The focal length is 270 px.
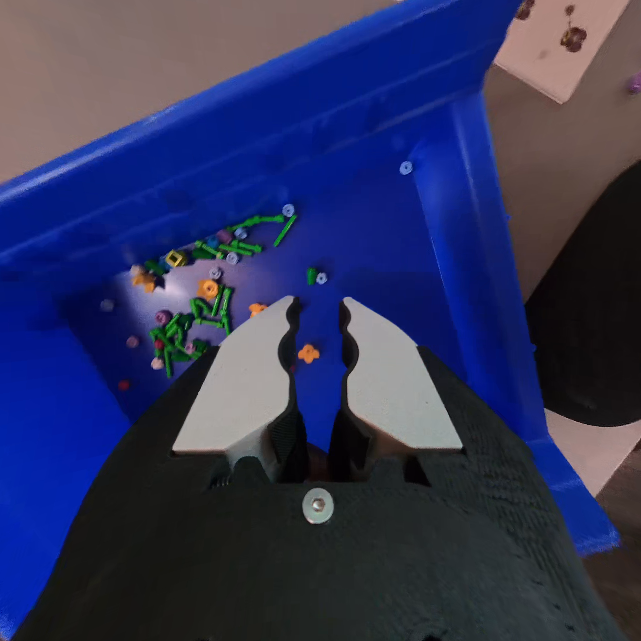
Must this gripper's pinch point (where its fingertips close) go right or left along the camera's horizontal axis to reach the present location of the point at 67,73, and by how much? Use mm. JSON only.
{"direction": "left", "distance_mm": 149}

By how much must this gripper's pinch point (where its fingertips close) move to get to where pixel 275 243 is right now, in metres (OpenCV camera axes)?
(-0.029, -0.041, 0.034)

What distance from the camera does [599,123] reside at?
0.544ft

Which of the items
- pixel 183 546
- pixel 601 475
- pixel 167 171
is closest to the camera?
pixel 183 546

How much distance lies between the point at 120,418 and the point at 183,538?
0.686 ft

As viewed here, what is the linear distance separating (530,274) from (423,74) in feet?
0.512

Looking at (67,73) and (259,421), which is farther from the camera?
(67,73)

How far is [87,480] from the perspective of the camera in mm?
170

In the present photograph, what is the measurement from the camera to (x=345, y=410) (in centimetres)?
7.2

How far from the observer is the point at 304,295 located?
190 millimetres

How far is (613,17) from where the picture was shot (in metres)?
0.152

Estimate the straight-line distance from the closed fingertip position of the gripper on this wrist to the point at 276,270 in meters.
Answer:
0.057

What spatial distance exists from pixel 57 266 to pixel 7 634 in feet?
0.569

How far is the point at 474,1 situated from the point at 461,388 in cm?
10.6

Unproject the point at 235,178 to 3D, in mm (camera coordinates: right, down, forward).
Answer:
(-37, -62, 117)

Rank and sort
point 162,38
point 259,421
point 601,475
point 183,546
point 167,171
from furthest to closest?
point 601,475
point 162,38
point 167,171
point 259,421
point 183,546

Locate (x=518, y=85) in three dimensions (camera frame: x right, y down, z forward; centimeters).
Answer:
(11.9, -14.1, 16.1)

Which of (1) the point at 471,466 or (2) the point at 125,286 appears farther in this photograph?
(2) the point at 125,286

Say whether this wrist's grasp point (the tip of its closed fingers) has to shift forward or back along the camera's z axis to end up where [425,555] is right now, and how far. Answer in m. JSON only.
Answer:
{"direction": "back", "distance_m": 0.100}

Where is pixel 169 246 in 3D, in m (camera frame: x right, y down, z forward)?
(-0.095, -0.046, 0.169)

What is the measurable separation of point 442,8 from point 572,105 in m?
0.159

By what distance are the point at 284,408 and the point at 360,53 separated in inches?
3.99

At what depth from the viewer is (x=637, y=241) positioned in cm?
16.9

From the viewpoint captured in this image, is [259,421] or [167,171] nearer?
[259,421]

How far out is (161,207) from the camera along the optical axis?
0.118 meters

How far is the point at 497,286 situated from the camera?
0.142 meters

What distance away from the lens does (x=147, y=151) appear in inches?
3.27
